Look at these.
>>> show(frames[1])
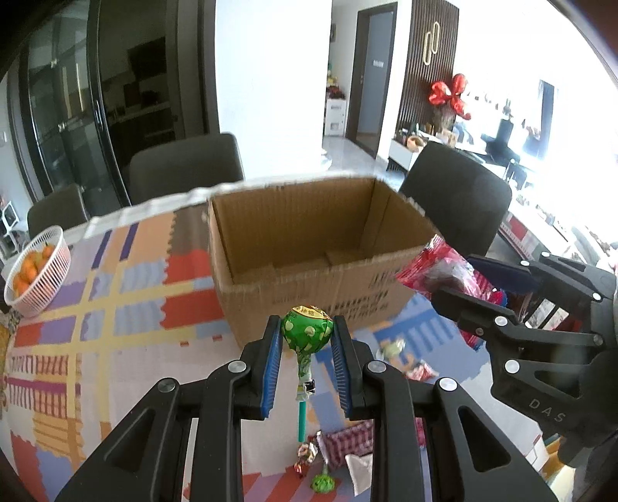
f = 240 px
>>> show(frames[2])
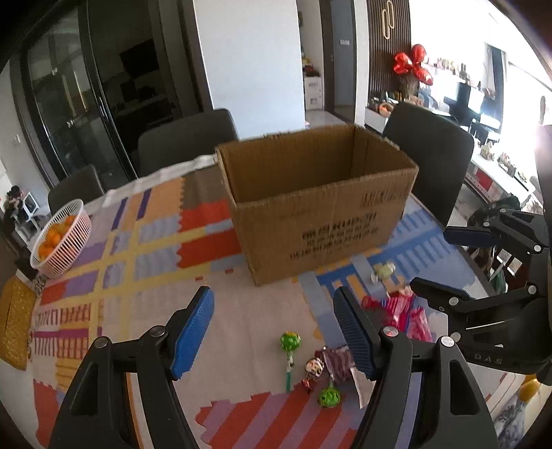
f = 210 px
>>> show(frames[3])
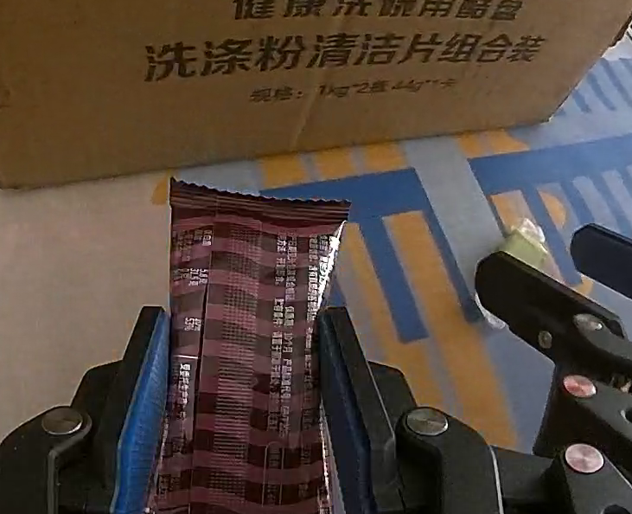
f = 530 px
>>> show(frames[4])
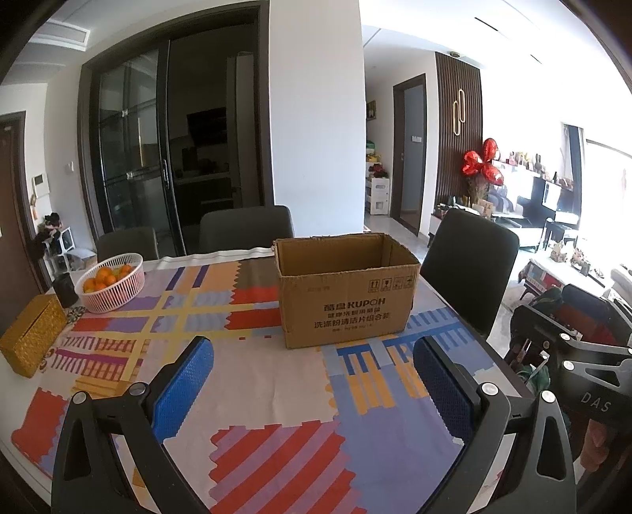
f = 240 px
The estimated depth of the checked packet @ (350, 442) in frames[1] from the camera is 8.0 in.
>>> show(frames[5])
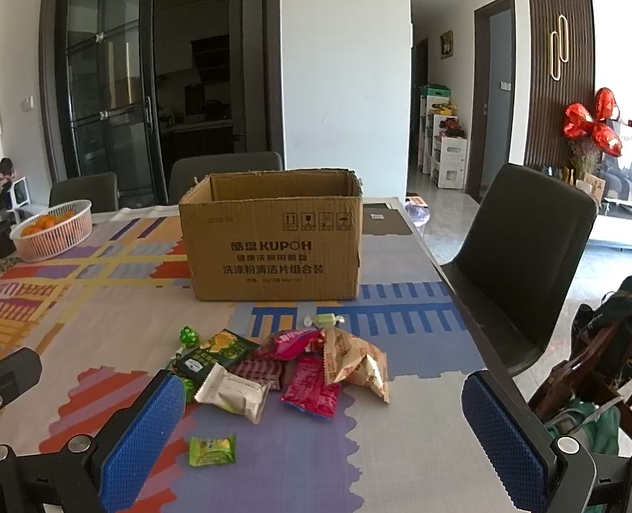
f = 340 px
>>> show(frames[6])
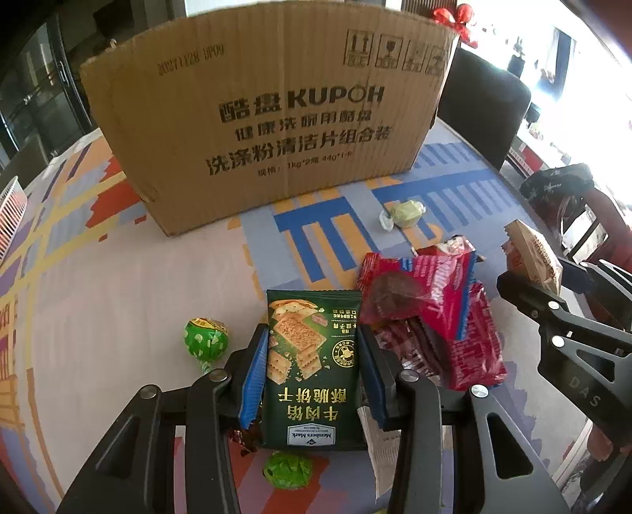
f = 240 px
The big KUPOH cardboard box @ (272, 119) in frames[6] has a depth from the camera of 4.7 in.
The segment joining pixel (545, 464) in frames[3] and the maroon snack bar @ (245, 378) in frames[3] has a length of 2.5 in.
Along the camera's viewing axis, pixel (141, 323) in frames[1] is 11.5 in out.
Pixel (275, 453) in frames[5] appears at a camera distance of 10.0 in.
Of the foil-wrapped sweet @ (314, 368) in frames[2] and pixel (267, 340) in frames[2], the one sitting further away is pixel (267, 340) in frames[2].
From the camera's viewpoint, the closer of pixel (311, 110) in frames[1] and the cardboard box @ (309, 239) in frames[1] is the cardboard box @ (309, 239) in frames[1].
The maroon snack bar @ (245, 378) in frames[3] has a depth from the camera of 4.4 in.
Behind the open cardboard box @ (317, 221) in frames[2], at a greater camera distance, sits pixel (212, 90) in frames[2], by 31.2 in.
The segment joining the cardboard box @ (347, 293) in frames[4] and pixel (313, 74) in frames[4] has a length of 56.0 in.
